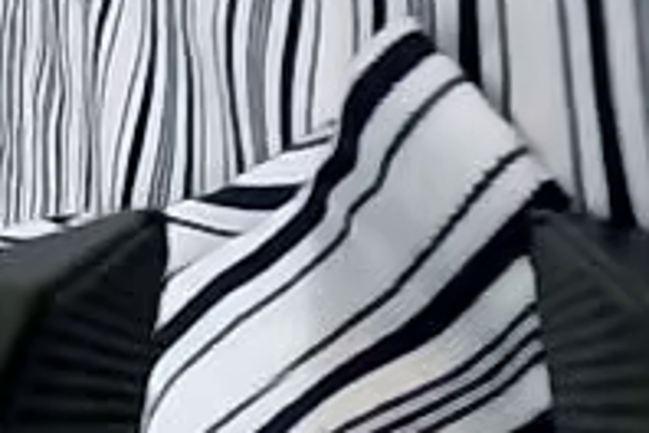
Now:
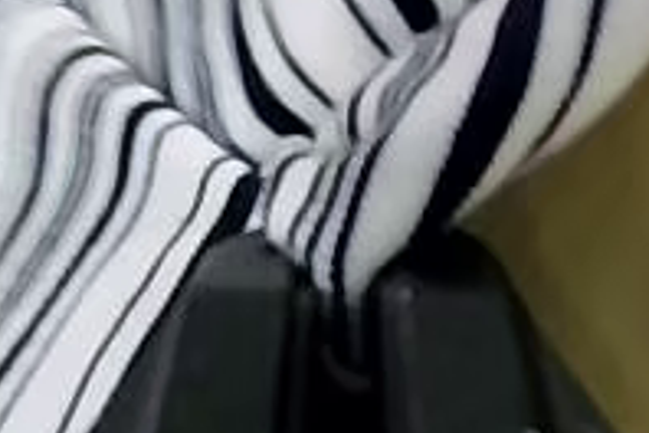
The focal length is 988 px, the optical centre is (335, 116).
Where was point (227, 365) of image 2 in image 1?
on the gripper
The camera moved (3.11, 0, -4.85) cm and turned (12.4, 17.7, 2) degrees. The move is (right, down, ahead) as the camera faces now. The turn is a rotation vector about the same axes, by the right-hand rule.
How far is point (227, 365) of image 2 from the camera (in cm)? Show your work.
In image 1: it moves with the camera, so can't triangulate
Depth by eye ≈ 6.8 cm
